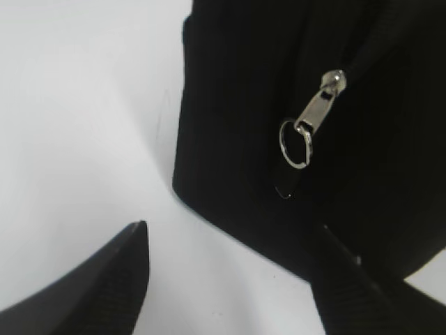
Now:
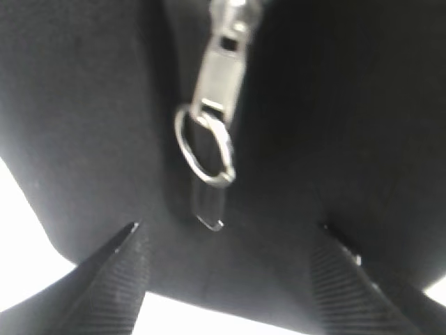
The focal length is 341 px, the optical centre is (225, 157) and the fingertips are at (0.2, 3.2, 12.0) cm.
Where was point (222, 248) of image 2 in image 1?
[281, 216]
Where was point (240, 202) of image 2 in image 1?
[300, 189]
